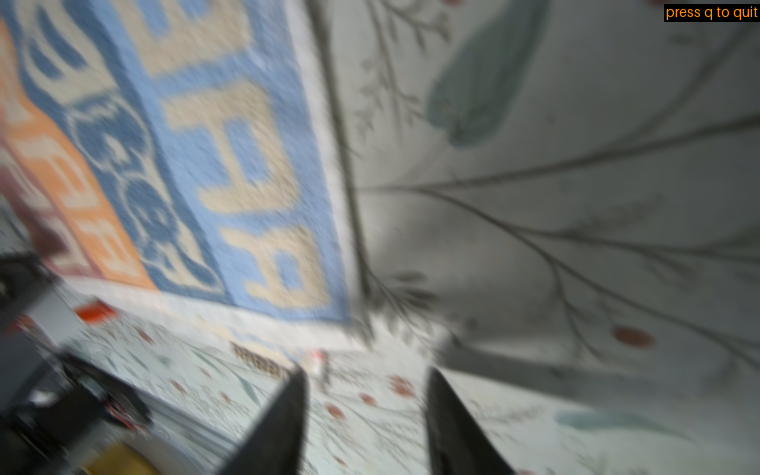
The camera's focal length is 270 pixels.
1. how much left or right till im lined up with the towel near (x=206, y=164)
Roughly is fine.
5 cm left.
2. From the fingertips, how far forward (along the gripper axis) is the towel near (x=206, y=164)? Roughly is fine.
Around 3 cm.
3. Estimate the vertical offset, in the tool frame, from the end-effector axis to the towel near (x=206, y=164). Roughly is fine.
7 cm up.
